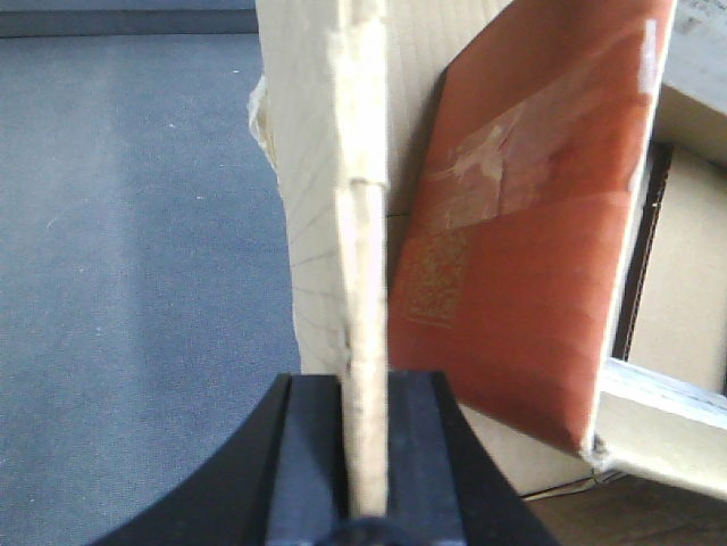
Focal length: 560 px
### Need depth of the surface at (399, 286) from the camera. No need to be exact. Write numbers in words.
Two hundred forty millimetres

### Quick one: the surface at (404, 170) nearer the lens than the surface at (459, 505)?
No

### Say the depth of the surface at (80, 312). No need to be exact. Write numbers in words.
Five hundred thirty-six millimetres

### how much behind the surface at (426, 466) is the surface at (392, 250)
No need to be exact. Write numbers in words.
One hundred eighty-one millimetres

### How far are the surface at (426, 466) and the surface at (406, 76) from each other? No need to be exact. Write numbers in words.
Two hundred eighteen millimetres

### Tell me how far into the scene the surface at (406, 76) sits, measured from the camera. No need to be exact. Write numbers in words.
Two hundred sixty-six millimetres

